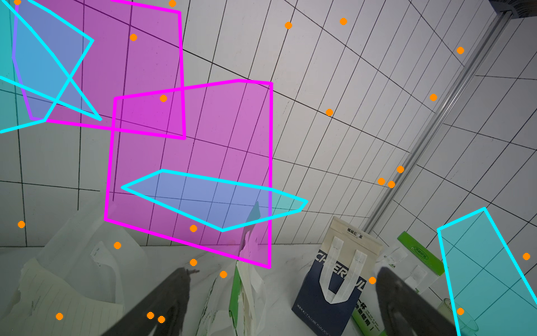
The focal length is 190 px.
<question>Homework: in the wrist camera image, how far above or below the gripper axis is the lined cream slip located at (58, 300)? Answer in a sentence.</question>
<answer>In the eye-in-hand camera, the up/down gap between the gripper's aim and the lined cream slip located at (58, 300) is 10.0 centimetres down.</answer>
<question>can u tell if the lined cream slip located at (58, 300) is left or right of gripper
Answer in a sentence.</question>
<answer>To reach the lined cream slip located at (58, 300), the hand has to go left.</answer>
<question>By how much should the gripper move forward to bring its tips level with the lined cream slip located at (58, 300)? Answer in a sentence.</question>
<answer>The axial distance from the jaws to the lined cream slip located at (58, 300) is 4.7 centimetres.</answer>
